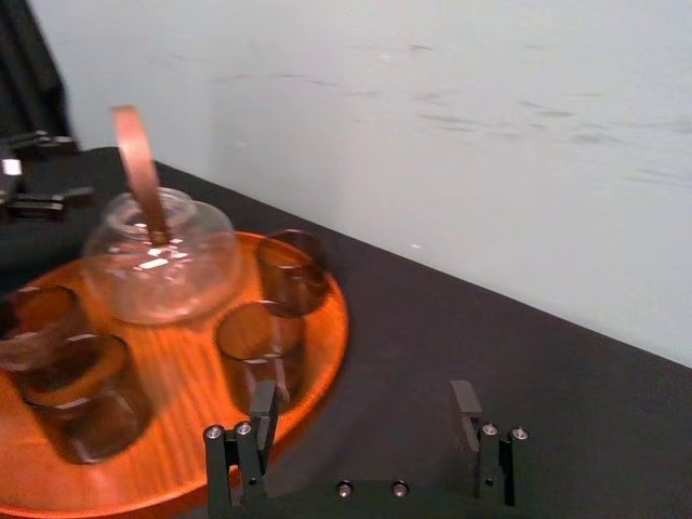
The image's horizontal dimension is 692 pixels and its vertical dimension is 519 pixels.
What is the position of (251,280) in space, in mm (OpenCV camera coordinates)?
(-104, 15, 455)

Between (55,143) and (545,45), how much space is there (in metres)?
0.452

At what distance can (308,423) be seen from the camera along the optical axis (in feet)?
1.008

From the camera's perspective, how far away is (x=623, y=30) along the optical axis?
297 millimetres

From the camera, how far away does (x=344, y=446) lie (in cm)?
29.5

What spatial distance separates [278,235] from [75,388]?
0.209 metres

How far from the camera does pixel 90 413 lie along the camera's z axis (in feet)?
0.855

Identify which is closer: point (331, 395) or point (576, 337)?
point (331, 395)

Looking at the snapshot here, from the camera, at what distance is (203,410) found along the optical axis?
315mm

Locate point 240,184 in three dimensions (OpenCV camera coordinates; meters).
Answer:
(-0.168, -0.127, 0.660)

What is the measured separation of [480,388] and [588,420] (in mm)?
78

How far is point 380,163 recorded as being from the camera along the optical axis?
1.563 ft

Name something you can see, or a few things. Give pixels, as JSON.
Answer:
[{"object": "glass", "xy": [261, 342]}]

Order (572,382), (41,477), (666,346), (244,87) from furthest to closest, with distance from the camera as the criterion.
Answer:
(244,87), (666,346), (572,382), (41,477)

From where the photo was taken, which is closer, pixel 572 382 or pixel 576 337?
pixel 572 382

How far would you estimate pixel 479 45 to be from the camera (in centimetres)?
35.8

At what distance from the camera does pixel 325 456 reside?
0.945ft

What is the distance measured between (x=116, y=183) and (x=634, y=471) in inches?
30.02
